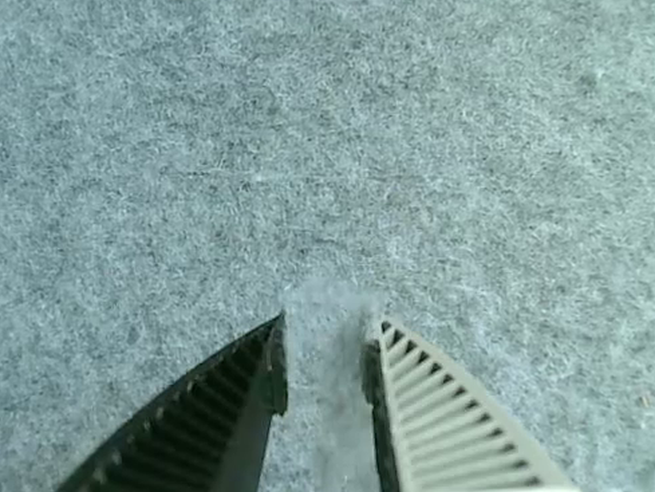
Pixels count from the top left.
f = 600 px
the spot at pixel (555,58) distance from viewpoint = 7.9 in.
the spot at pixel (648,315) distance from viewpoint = 7.2 in.
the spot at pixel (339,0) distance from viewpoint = 8.1 in.
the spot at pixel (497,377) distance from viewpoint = 7.1 in.
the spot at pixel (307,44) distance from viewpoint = 7.9 in.
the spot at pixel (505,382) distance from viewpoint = 7.0 in.
